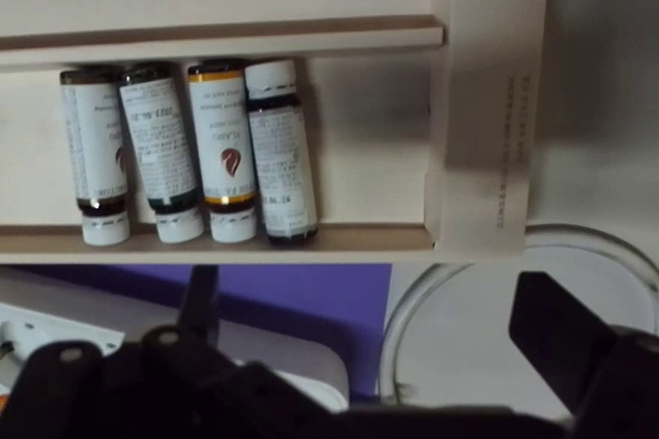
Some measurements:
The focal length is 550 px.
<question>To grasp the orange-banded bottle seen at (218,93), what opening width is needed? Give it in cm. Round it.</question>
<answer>Roughly 2 centimeters.</answer>
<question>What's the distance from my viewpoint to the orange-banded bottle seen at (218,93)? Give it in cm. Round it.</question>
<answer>23 centimeters from the camera.</answer>
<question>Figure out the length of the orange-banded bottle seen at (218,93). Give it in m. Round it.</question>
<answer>0.08 meters.</answer>
